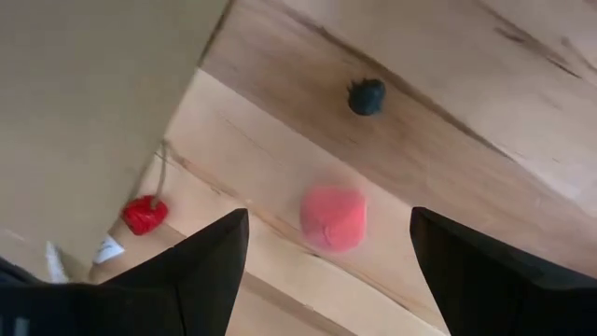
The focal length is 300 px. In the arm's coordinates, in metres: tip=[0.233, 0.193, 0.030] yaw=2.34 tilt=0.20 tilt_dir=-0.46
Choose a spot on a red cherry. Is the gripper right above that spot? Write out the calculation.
Red cherry: pixel (145, 214)
Going straight down, the gripper lands at: (342, 173)
Gap right in the picture ~ -0.097 m
Gap up in the picture ~ -0.022 m
Picture right, in the arm's axes = (cos(yaw), sin(yaw)) = (cos(2.34), sin(2.34)) = (-0.696, 0.718)
Picture up, in the arm's axes = (-sin(yaw), cos(yaw)) = (-0.718, -0.696)
Move = gap right * picture right + gap up * picture up = -0.097 * (-0.696, 0.718) + (-0.022) * (-0.718, -0.696) = (0.083, -0.054) m
New position = tip + move = (0.233, 0.193) + (0.083, -0.054) = (0.316, 0.139) m
Length of the move = sqrt(0.083**2 + (-0.054)**2) = 0.099 m
Lined up (within 0.02 m)? 0.099 >= 0.02, so no
